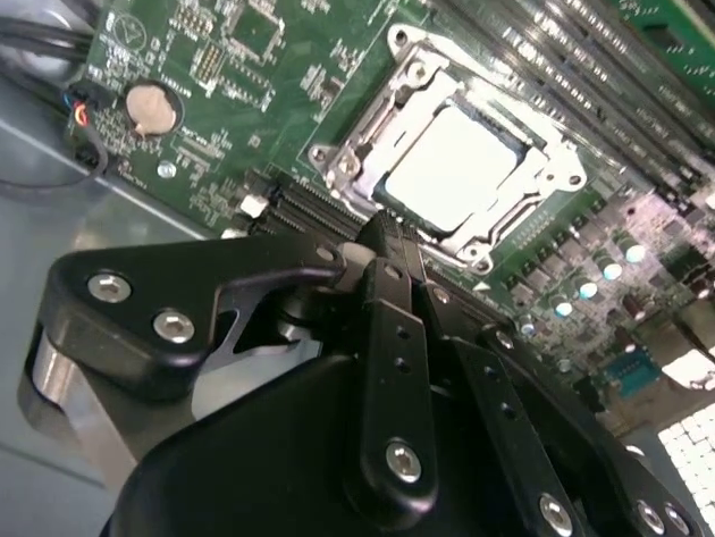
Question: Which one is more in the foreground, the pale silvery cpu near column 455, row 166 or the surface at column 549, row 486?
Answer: The surface at column 549, row 486

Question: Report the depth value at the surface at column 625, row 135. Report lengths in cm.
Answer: 17.7 cm

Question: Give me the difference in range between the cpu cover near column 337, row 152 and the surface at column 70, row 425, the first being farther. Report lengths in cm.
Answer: 11.2 cm

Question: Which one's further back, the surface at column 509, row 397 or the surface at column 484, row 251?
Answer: The surface at column 484, row 251

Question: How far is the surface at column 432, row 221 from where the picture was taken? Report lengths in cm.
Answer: 19.8 cm

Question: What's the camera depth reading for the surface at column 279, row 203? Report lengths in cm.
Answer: 20.0 cm

